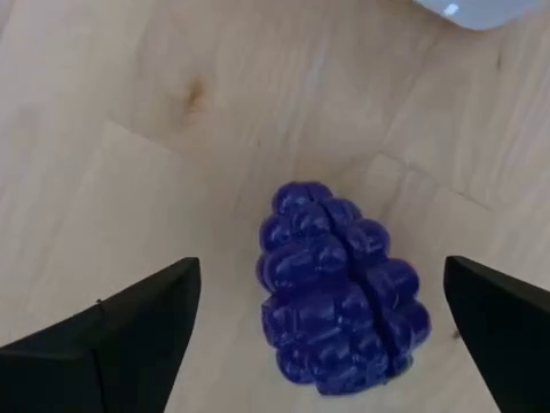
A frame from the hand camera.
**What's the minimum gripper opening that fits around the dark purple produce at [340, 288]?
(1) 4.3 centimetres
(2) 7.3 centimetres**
(1) 4.3 centimetres

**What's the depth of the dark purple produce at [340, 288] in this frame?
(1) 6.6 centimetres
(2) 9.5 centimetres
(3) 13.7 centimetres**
(2) 9.5 centimetres

